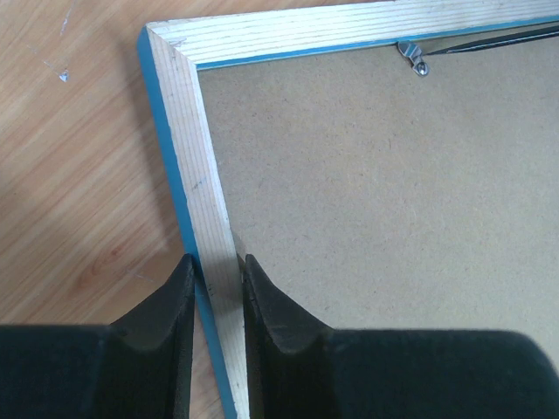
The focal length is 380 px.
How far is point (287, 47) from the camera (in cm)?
14.6
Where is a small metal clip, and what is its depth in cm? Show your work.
Pixel: (409, 48)
Opposite edges: (403, 41), (427, 73)
Span in the image = √((427 − 403)² + (73 − 41)²) = 40 px
True span ≈ 1.9 cm
Depth = focal length × true span ÷ span in the image = 380 × 1.9 ÷ 40 = 18.1 cm
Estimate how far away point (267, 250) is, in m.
0.157
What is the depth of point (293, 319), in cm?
8.4
